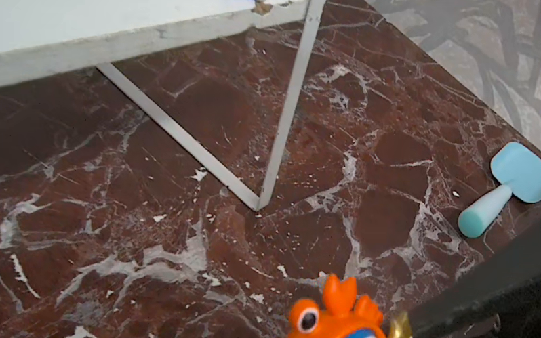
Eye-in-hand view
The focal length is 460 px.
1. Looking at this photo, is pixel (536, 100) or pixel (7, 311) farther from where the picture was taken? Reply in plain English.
That's pixel (536, 100).
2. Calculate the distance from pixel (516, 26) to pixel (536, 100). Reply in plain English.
The distance is about 103 millimetres.
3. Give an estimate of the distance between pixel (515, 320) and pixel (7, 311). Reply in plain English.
267 millimetres or so.
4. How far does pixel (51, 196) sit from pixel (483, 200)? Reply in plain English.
I'd say 337 millimetres.
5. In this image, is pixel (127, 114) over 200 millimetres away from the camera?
Yes
